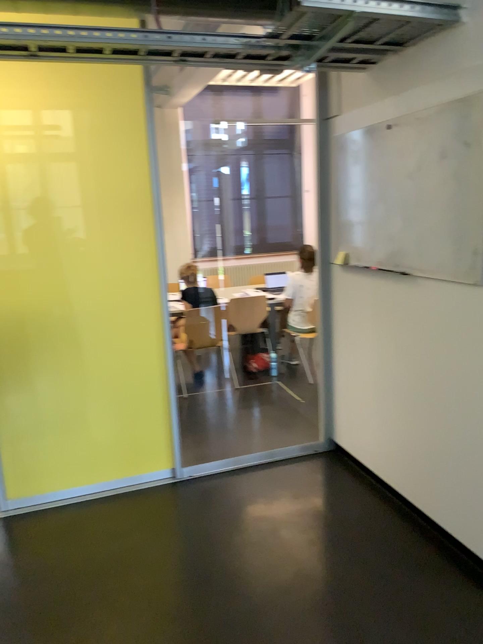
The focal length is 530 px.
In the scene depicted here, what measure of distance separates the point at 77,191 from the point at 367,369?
1.92 m

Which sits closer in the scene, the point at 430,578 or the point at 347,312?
the point at 430,578

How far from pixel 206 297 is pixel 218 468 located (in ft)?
5.95

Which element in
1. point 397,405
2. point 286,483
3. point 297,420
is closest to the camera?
point 397,405

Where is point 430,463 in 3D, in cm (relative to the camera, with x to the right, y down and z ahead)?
(92, 72, 260)

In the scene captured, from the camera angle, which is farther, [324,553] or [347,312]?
[347,312]

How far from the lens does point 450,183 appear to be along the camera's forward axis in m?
2.23

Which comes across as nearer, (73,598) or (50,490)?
(73,598)

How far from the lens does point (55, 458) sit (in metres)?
3.17

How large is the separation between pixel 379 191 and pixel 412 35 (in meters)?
0.72

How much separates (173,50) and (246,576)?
2.38 m

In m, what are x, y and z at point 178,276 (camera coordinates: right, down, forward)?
(-0.55, -0.34, 4.72)

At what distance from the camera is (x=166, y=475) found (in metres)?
3.32

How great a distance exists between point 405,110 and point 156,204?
1409 millimetres

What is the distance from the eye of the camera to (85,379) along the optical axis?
3.14m

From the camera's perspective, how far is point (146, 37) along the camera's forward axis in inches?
88.3

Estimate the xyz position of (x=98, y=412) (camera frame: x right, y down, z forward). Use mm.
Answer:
(-853, 585, 3201)

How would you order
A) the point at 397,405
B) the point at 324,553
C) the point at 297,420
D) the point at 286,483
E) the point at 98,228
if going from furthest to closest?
the point at 297,420, the point at 286,483, the point at 98,228, the point at 397,405, the point at 324,553

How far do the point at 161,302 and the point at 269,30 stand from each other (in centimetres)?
161

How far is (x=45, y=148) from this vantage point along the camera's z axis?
286 cm

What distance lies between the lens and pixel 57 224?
9.65 ft

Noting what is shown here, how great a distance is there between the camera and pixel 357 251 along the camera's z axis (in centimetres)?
303

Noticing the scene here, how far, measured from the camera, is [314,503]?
2.99 meters
